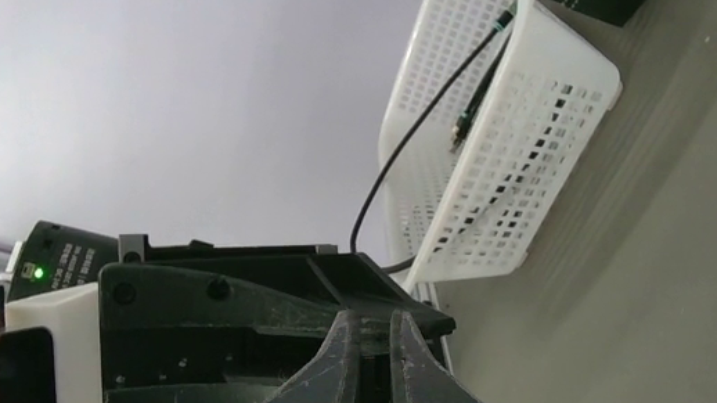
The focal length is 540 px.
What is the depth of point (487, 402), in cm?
48.6
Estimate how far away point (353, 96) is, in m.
0.760
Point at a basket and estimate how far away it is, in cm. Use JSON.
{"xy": [467, 209], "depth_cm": 40.9}
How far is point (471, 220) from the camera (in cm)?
42.4
